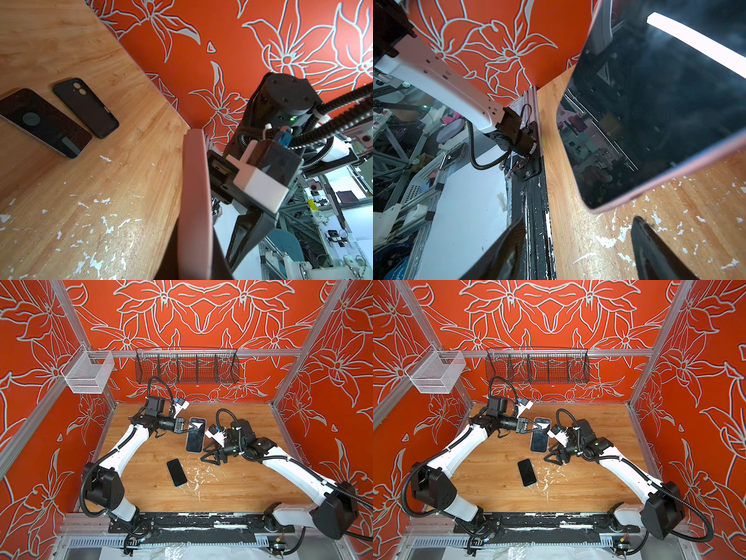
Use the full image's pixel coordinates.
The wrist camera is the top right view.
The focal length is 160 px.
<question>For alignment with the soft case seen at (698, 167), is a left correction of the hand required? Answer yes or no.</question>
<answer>No.</answer>
